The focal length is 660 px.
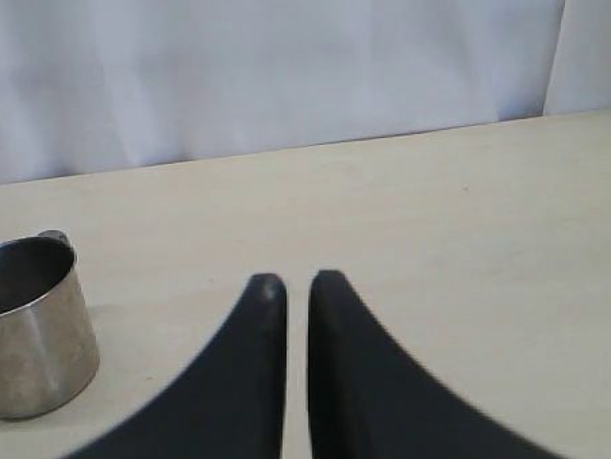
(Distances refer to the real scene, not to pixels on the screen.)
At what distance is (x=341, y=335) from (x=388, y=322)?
0.376m

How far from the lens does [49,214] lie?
633 mm

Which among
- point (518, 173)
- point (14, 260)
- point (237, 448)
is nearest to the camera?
point (237, 448)

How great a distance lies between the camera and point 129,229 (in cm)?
59.6

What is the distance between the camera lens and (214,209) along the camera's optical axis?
61.9 cm

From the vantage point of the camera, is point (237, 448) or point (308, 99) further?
point (308, 99)

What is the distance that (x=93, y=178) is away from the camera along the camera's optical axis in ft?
2.285

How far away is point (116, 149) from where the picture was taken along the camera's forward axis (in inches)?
27.43

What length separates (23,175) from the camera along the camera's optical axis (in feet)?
2.294

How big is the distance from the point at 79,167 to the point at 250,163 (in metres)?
0.185

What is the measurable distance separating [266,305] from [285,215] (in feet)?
1.623

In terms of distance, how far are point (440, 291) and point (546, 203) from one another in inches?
6.25

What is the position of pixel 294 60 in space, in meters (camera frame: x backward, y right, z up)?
(-0.667, -0.011, 0.172)

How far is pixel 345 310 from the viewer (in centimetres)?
10.1

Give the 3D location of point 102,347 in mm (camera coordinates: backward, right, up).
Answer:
(-462, -140, -80)

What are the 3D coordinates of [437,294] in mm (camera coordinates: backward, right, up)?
(-485, 93, -45)

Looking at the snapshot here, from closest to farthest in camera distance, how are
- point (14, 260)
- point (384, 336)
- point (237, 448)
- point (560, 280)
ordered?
point (237, 448) < point (384, 336) < point (14, 260) < point (560, 280)

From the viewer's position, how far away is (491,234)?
54.6 cm

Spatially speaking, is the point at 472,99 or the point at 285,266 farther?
the point at 472,99

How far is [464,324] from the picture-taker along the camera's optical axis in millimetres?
456

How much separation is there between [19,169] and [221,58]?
247 mm

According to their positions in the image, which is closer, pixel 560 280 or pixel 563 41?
pixel 560 280

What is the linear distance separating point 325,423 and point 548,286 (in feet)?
1.397
